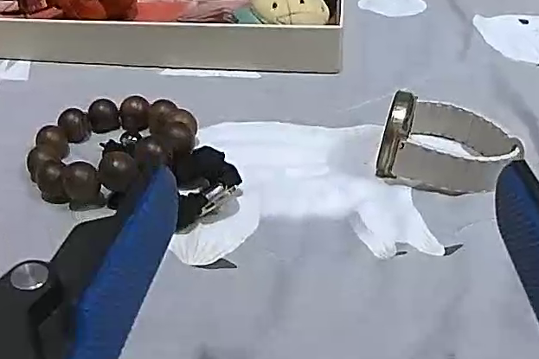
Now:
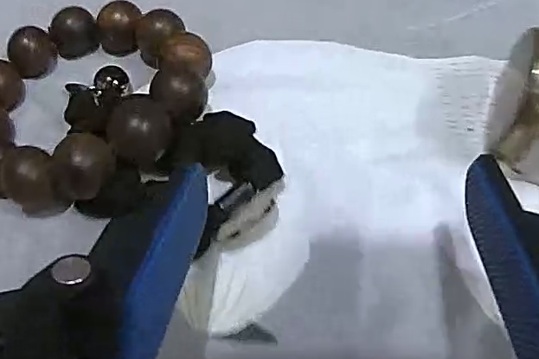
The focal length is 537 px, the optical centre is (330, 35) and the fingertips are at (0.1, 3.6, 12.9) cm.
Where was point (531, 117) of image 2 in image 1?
[392, 136]
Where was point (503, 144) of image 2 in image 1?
[381, 159]
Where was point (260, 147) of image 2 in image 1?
[227, 165]
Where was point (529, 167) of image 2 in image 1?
[396, 170]
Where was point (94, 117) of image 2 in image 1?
[124, 149]
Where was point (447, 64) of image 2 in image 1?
[353, 129]
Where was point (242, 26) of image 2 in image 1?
[217, 114]
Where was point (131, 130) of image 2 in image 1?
[150, 150]
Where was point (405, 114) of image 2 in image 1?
[324, 155]
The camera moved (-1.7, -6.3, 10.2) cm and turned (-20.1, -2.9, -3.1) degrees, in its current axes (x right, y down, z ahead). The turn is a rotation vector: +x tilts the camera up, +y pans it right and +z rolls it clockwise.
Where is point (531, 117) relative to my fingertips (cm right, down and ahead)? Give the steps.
In image 1: (392, 136)
Lens distortion: noticeable, but triangulation still works here
With the camera's turn undone = (392, 136) rotated by (20.1, 2.9, 3.1) degrees = (419, -50)
Parallax in y = -50 − 117 = -167 px
Pixels from centre = -50 − 35 = -85 px
Depth = (focal length × move down − pixels from centre × move ahead) / parallax = (537 × (-6.3) − (-85) × 10.2) / (-167) = (-3383.1 − (-867)) / (-167) = -2516.1 / (-167) = 15.1 cm
Right of the camera ≈ 6.0 cm
Down from the camera ≈ 2.4 cm
Offset = (right, down, depth) − fingertips = (6.0, 2.4, 15.1) − (0.1, 3.6, 12.9) = (5.9, -1.2, 2.2) cm
Is that point where the fingertips would close? no
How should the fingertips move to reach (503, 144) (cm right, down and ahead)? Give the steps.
In image 1: (381, 159)
Lens distortion: small
With the camera's turn undone = (381, 159) rotated by (20.1, 2.9, 3.1) degrees = (406, -28)
Parallax in y = -28 − 144 = -172 px
Pixels from centre = -28 − 35 = -63 px
Depth = (focal length × move down − pixels from centre × move ahead) / parallax = (537 × (-6.3) − (-63) × 10.2) / (-172) = (-3383.1 − (-642.6)) / (-172) = -2740.5 / (-172) = 15.9 cm
Right of the camera ≈ 5.4 cm
Down from the camera ≈ 3.4 cm
Offset = (right, down, depth) − fingertips = (5.4, 3.4, 15.9) − (0.1, 3.6, 12.9) = (5.3, -0.2, 3.0) cm
Is that point where the fingertips would close? no
